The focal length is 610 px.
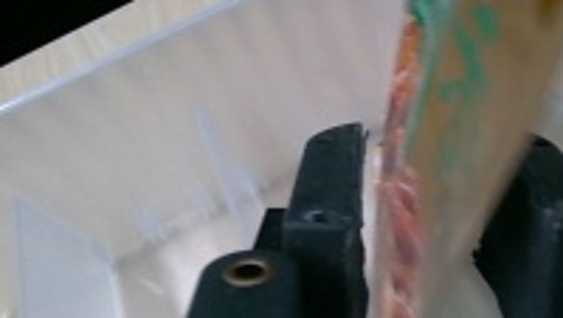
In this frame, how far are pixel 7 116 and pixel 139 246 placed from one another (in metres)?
0.087

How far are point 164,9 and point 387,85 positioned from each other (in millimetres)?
178

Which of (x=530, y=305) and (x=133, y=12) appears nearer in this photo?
(x=530, y=305)

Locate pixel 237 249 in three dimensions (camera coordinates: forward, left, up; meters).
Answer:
(0.272, 0.018, -0.039)

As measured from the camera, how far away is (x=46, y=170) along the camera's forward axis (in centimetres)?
24.5

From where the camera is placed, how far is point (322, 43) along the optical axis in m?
0.244

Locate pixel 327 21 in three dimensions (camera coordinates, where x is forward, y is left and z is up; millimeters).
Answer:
(236, -19, 54)

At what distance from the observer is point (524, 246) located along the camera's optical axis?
79 mm

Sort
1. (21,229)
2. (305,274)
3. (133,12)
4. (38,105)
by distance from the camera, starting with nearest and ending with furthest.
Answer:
1. (305,274)
2. (38,105)
3. (21,229)
4. (133,12)

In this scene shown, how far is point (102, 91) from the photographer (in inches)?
9.05

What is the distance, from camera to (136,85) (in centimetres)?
23.2

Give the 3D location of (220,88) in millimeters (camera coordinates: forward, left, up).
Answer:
(244, 23, 28)

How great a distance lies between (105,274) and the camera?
0.284m

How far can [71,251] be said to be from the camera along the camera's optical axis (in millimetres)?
274

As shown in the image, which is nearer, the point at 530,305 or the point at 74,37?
the point at 530,305

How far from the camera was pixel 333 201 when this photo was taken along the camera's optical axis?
0.080m

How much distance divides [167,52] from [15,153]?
0.067 meters

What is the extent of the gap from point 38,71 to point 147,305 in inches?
7.40

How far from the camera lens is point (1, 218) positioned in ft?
0.835

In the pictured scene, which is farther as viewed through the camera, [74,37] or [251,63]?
[74,37]

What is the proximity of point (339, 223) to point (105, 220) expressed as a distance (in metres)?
0.213

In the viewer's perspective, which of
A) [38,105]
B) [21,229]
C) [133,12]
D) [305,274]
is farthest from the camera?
[133,12]
